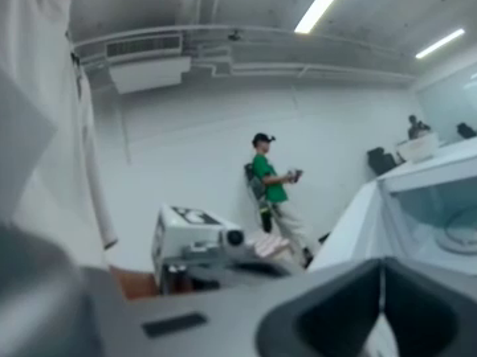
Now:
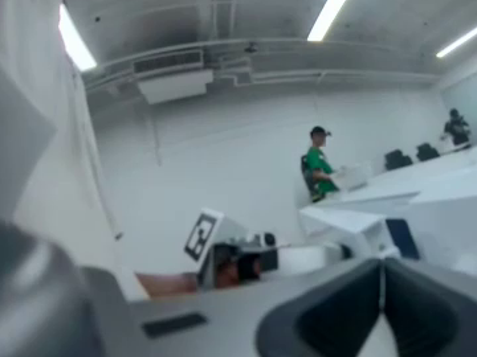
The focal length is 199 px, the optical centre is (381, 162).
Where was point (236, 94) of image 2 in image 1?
[213, 86]
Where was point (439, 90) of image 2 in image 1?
[415, 91]
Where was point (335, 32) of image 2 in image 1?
[320, 26]
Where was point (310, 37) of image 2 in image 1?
[298, 29]
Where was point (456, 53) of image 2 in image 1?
[434, 55]
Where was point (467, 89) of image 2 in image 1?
[441, 90]
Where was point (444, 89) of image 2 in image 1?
[420, 89]
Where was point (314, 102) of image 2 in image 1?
[293, 97]
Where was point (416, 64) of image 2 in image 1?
[395, 64]
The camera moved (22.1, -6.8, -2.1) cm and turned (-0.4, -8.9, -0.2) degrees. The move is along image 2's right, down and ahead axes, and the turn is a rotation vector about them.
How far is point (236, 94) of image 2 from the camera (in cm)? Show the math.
In image 1: (213, 86)
Lens distortion: too large to triangulate
Depth by eye ~ 271.7 cm
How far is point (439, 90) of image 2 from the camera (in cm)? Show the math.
In image 1: (415, 91)
Lens distortion: small
With the camera's turn undone = (415, 91) rotated by (0.4, 8.9, 0.2) degrees = (448, 87)
Disparity in x = 448 - 439 = 9 px, too small to triangulate
Depth by eye ~ 571.5 cm
